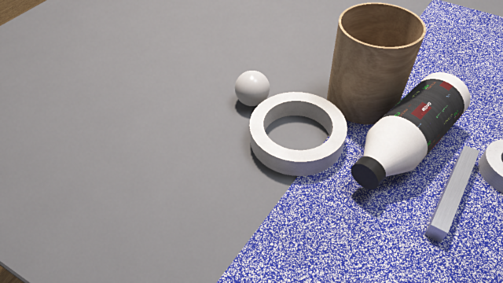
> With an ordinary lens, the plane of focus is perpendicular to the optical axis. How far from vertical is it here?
Around 48°
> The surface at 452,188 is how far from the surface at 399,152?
Around 6.3 cm
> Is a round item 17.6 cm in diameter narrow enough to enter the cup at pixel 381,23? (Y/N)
N
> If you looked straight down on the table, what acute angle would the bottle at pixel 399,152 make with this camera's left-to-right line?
Around 45°
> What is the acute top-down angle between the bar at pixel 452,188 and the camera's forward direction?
Around 36°
